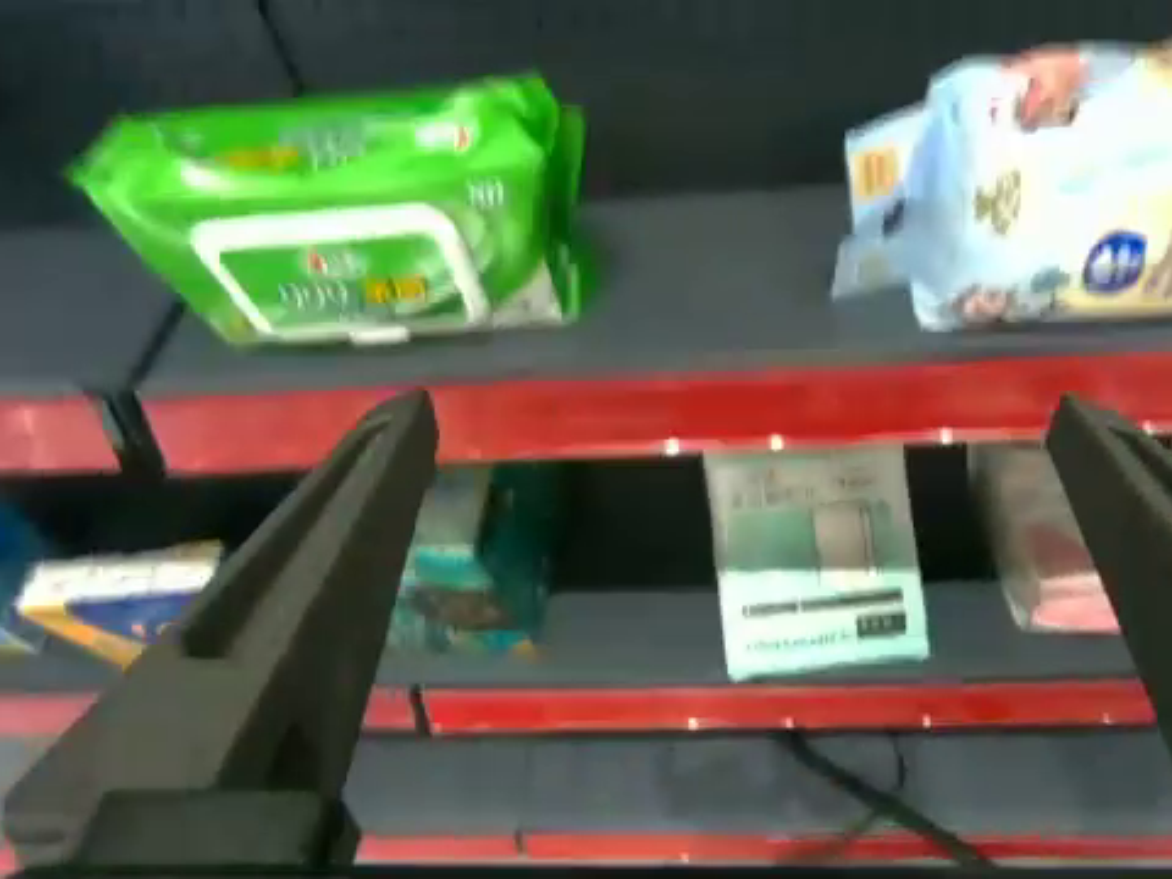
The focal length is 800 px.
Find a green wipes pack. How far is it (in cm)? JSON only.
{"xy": [338, 218], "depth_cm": 33.3}
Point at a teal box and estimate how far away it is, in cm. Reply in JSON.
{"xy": [474, 577], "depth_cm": 59.6}
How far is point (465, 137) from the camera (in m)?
0.33
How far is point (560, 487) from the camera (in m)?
0.76
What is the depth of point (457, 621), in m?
0.66
